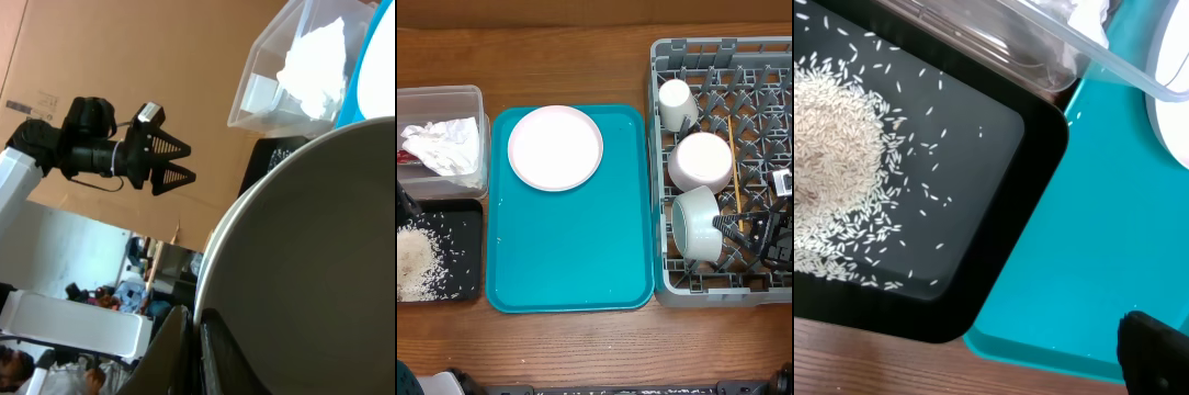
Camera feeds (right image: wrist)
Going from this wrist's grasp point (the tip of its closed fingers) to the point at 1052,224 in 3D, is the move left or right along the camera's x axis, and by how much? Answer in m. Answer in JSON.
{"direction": "right", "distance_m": 0.063}

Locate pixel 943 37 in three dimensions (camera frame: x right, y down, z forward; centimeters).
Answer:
(-3.1, -10.2, 22.6)

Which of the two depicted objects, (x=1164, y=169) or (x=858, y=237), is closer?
(x=858, y=237)

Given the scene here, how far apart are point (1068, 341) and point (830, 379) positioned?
0.759 ft

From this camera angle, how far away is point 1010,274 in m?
0.32

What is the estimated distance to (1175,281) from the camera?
0.41m

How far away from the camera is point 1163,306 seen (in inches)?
16.32

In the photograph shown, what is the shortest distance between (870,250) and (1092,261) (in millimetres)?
206

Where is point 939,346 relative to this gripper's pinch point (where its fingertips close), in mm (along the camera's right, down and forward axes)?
(-35, 100, 222)

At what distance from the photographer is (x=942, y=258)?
283mm

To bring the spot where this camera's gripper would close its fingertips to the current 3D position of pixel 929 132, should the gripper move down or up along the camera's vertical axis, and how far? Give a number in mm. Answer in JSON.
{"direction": "up", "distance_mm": 79}

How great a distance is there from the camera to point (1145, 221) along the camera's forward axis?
357 mm

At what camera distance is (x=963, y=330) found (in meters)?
0.26

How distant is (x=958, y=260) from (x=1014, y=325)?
0.317 feet

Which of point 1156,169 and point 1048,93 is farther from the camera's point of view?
point 1156,169

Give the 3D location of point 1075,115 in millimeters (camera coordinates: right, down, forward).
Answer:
(64, -64, 288)

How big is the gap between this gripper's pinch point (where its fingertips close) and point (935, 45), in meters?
0.17

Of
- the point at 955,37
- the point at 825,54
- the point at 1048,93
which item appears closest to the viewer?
the point at 825,54

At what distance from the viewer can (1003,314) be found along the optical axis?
0.33m

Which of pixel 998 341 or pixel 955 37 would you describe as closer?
pixel 955 37

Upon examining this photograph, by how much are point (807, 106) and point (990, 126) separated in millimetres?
124

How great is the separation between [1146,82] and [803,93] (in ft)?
0.62

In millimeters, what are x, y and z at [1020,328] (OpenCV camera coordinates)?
(26, 124, 342)

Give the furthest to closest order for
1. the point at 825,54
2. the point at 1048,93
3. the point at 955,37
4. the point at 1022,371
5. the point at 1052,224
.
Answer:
1. the point at 1022,371
2. the point at 1052,224
3. the point at 1048,93
4. the point at 955,37
5. the point at 825,54

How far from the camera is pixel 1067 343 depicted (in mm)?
375

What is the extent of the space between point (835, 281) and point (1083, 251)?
0.714 feet

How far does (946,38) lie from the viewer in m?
0.23
